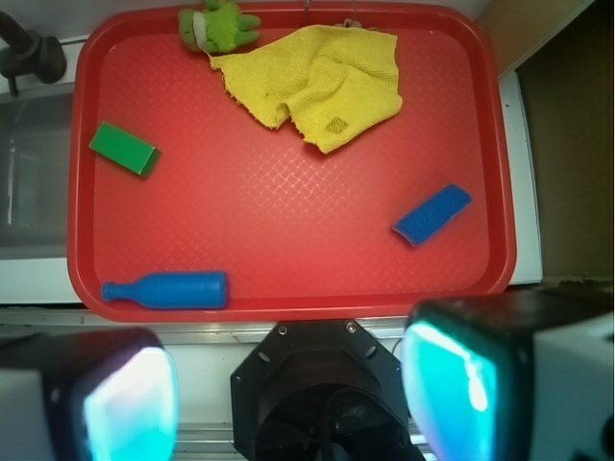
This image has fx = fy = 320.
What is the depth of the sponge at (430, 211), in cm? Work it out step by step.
Physical size ≈ 2.9 cm
Edges: (423, 202), (443, 226)
Apparent size = √((443 − 423)² + (226 − 202)²) = 31 px
Distance = focal length × physical size ÷ apparent size = 320 × 2.9 ÷ 31 = 29.9 cm
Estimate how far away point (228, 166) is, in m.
0.31
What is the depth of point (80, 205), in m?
0.29
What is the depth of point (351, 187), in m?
0.31
